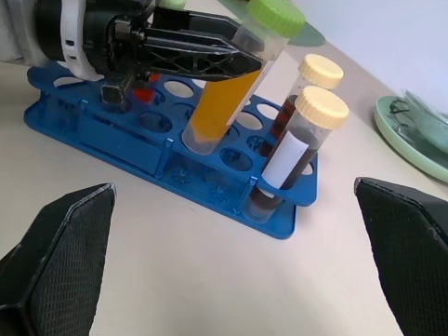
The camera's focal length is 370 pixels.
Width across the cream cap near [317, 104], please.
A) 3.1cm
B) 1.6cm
A
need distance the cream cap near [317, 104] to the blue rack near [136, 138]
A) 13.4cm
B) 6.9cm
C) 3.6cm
A
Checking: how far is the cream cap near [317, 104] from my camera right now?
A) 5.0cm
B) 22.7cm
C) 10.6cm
B
